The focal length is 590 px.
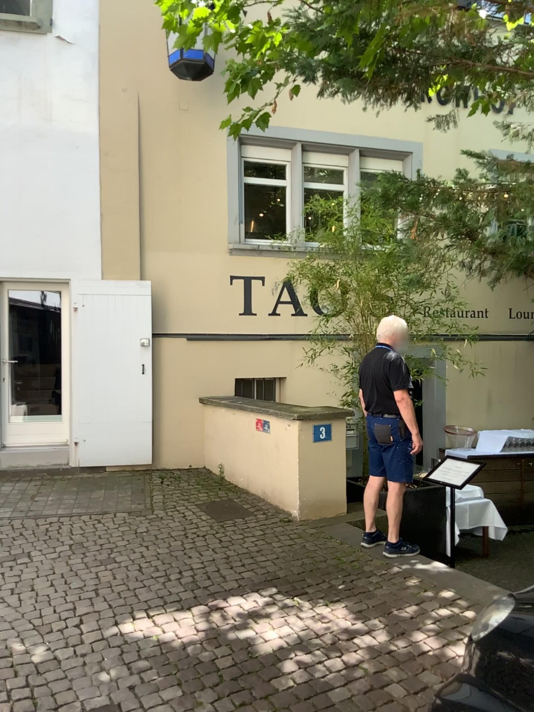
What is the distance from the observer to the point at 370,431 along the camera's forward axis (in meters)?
4.35

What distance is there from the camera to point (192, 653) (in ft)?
9.90

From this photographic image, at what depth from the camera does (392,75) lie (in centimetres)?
404

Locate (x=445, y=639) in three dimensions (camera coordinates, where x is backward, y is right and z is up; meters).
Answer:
(-3.07, 0.92, -1.49)

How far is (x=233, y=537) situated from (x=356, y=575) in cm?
116

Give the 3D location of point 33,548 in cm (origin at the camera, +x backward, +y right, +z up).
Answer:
(-445, -177, -146)

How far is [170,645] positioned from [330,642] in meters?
0.84

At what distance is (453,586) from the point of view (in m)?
3.67

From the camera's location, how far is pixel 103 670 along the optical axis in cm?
288

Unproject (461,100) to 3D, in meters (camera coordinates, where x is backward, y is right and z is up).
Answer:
(-4.07, 1.33, 1.75)

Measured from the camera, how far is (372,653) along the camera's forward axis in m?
2.96

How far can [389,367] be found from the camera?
4.26 metres

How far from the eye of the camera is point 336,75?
4293mm

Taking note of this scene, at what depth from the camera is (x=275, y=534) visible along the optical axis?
4734 mm

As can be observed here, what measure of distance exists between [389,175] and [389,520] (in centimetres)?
248
